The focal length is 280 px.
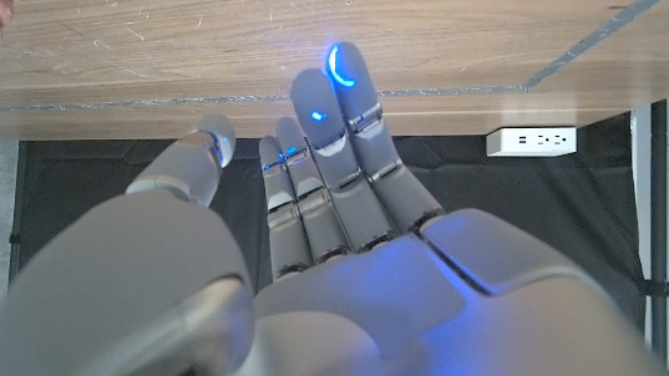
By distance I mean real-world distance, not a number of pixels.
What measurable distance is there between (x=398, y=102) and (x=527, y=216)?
40.2 centimetres

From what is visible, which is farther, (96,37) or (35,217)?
(35,217)

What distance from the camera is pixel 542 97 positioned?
1.343ft

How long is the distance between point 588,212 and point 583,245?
0.210ft

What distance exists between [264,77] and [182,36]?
0.105 metres

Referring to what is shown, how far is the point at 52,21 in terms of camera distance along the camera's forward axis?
0.801 feet

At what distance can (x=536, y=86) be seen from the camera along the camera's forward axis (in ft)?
1.215

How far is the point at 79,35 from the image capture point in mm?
263

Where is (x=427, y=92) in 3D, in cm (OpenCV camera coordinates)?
(13.0, -12.2, 39.5)

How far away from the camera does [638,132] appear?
21.16 inches

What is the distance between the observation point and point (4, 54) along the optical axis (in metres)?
0.300

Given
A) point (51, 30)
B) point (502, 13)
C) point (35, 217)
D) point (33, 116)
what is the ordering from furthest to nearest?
1. point (35, 217)
2. point (33, 116)
3. point (51, 30)
4. point (502, 13)

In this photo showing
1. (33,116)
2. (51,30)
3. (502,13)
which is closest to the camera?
(502,13)

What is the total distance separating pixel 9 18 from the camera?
184 millimetres

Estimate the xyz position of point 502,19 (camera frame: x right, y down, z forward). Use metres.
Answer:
(0.139, -0.129, 0.238)

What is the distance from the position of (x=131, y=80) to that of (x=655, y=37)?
1.869 feet

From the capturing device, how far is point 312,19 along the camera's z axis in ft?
0.785

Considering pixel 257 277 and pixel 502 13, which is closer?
pixel 502 13

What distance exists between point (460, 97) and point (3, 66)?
594 mm

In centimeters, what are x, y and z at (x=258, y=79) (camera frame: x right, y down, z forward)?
(-9.8, -12.8, 35.6)

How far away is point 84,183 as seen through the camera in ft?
2.461

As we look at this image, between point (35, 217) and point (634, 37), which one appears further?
point (35, 217)

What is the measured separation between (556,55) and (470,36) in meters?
0.107
